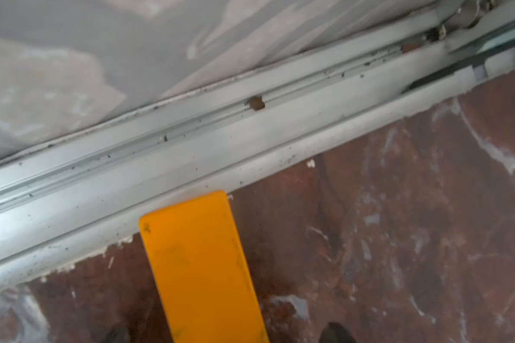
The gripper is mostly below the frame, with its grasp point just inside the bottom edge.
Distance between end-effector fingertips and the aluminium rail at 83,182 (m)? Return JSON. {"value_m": 0.094}
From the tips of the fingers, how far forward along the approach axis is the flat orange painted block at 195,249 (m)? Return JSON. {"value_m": 0.009}
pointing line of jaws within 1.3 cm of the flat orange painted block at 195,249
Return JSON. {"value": false}
